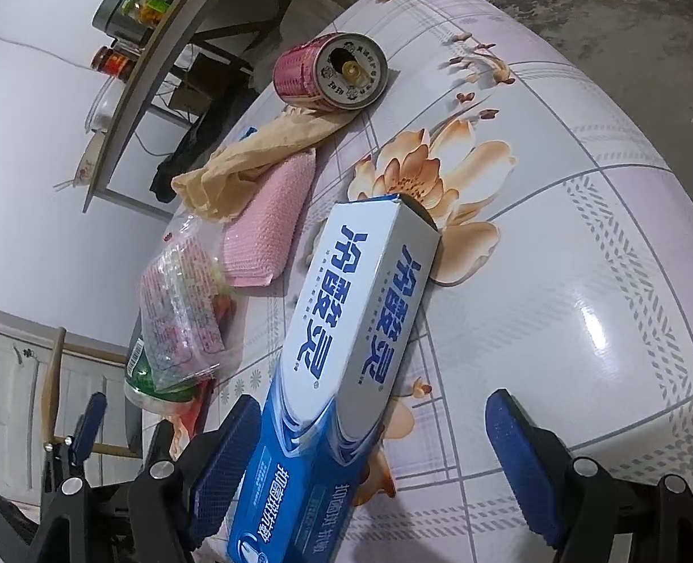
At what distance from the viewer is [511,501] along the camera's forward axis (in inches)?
3.70

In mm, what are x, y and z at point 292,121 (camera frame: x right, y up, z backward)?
(-45, 131, -263)

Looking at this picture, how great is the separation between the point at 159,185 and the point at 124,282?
1.842 ft

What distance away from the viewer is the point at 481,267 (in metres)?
0.14

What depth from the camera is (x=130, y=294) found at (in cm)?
142.5

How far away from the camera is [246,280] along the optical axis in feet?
0.82

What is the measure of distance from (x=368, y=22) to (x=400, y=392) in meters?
0.38

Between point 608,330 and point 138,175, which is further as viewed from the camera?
point 138,175

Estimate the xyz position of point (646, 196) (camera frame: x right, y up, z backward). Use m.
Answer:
(0.119, 0.038, -0.099)

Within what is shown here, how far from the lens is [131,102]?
2.282 ft

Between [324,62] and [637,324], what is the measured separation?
0.23 m

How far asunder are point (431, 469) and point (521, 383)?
50 mm

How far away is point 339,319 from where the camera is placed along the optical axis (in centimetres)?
13.9

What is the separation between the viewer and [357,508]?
0.14 m

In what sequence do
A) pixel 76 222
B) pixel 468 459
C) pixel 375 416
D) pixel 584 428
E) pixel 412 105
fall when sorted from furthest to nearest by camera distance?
pixel 76 222, pixel 412 105, pixel 375 416, pixel 468 459, pixel 584 428

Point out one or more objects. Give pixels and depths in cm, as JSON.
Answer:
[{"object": "red can", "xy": [330, 76], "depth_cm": 21.2}, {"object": "floral table", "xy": [574, 286], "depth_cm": 10.5}]

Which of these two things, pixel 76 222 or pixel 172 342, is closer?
pixel 172 342

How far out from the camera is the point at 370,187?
0.21 metres
